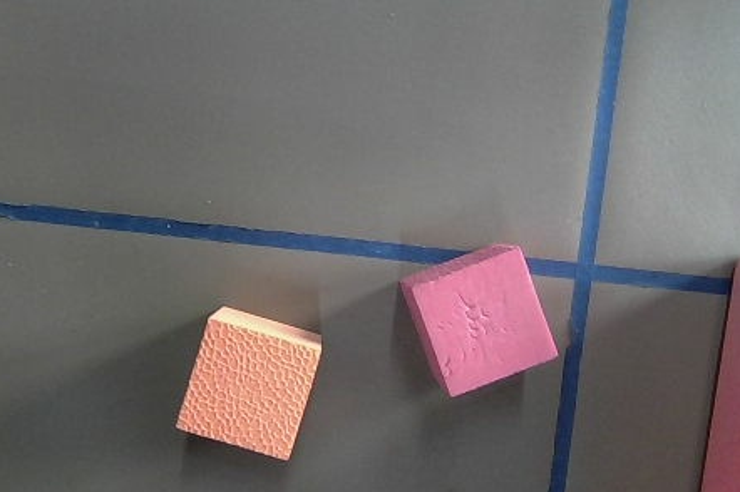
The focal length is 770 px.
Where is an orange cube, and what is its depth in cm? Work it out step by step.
Pixel: (255, 367)
Edge pixels: (195, 365), (307, 400)
Size in pixels = sqrt((307 - 195)^2 + (400 - 365)^2) = 117 px
Physical size: about 6.0 cm
Distance = focal length * physical size / size in pixels = 770 * 6.0 / 117 = 39.5 cm
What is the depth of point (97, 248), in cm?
45.0
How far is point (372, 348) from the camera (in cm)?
45.5
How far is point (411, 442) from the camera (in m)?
0.458
